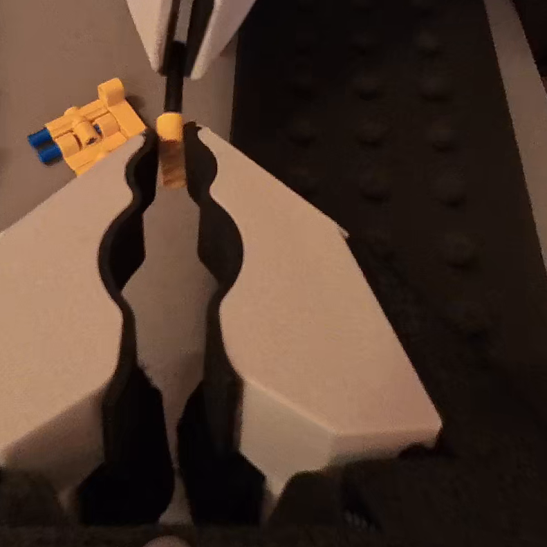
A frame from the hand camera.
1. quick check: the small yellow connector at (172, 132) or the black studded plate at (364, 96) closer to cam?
The small yellow connector.
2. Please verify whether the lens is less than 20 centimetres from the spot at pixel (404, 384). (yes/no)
Yes.
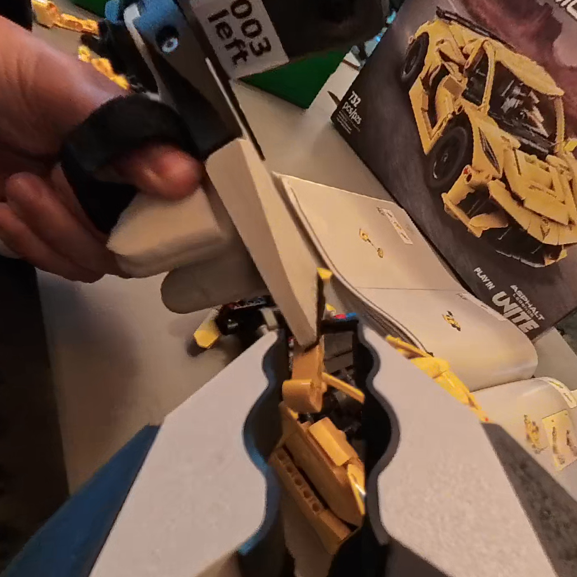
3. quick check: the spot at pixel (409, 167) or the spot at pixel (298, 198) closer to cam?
The spot at pixel (298, 198).
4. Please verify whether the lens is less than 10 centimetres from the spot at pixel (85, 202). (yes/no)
No.
